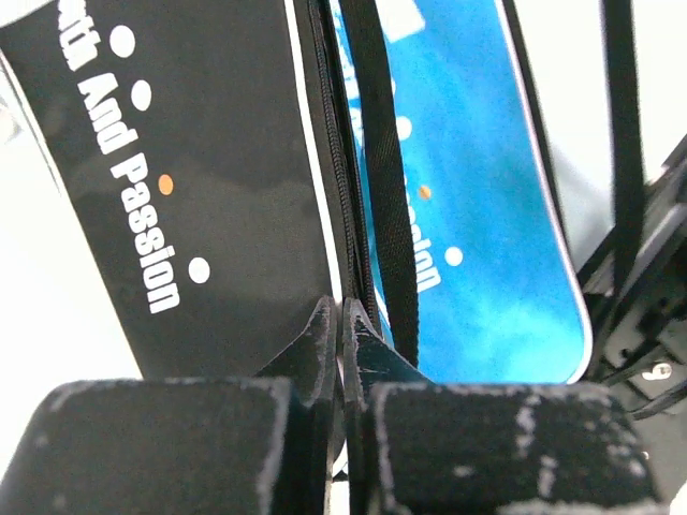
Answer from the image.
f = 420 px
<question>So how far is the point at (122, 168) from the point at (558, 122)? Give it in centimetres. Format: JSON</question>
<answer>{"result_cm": 24.6}</answer>
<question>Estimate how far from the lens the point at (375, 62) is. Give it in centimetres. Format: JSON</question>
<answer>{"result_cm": 22.5}</answer>
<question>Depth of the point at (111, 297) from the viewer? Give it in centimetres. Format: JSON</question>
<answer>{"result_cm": 18.5}</answer>
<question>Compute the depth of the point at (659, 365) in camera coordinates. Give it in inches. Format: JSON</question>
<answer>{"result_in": 9.9}</answer>
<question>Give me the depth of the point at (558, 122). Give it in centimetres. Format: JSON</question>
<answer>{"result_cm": 25.6}</answer>
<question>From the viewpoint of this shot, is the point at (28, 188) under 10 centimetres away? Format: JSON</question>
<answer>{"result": false}</answer>
